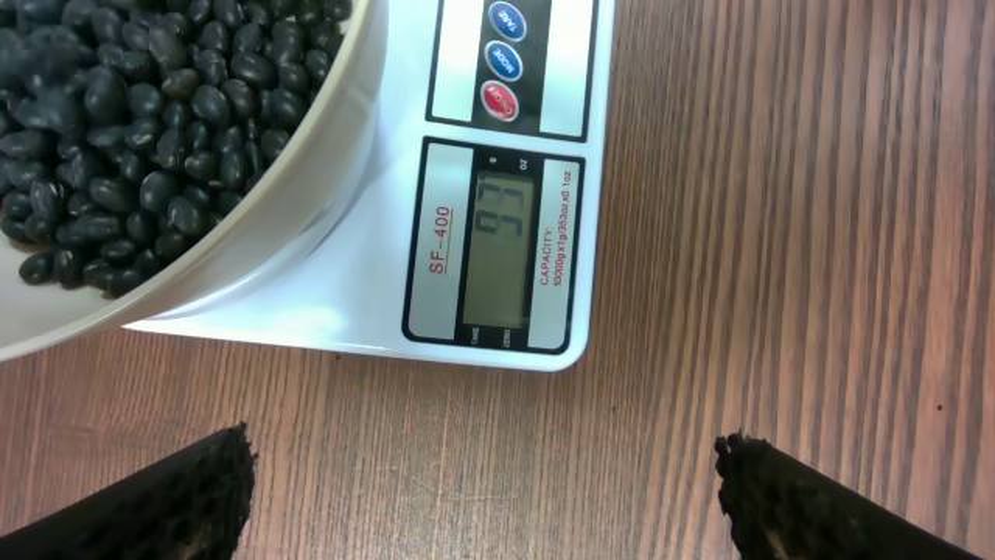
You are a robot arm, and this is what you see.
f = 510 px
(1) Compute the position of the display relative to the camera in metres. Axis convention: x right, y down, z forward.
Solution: (0.000, -0.013, 0.167)
